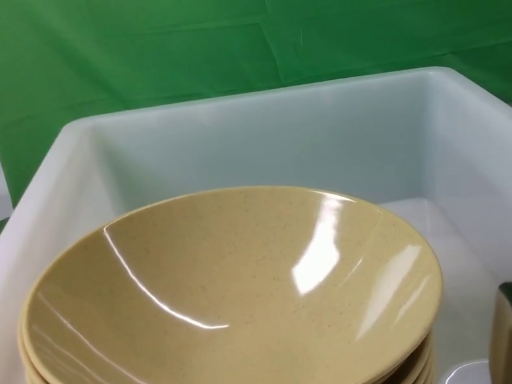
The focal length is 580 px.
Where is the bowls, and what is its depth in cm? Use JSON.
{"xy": [230, 287], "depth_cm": 41.2}
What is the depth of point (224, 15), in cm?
61.3
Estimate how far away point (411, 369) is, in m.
0.28
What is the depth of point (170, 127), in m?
0.60
